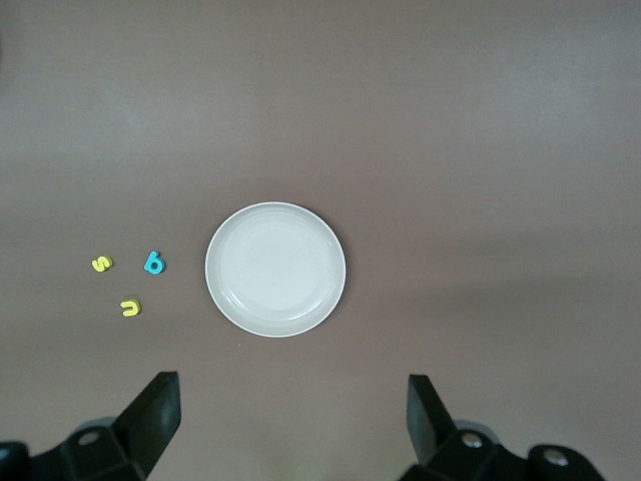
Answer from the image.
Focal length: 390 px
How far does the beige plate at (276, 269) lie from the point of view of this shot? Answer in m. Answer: Somewhere near 0.568 meters.
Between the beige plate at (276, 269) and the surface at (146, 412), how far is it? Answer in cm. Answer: ~45.0 centimeters
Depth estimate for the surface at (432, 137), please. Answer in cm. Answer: About 53.1 centimeters.
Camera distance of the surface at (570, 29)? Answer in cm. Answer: 50.1 centimeters, roughly.
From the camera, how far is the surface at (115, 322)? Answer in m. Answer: Looks like 0.594 meters.
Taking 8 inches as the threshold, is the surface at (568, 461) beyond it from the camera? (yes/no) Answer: No.
